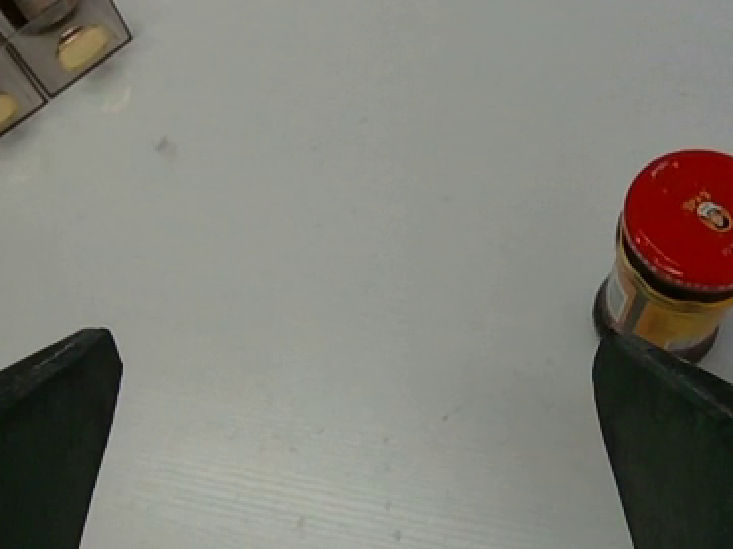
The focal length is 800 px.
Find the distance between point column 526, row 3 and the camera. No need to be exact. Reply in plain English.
Depth: 566 mm.
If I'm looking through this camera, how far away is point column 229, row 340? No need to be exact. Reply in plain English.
Point column 229, row 340 sits about 486 mm away.
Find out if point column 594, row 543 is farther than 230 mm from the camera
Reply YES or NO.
YES
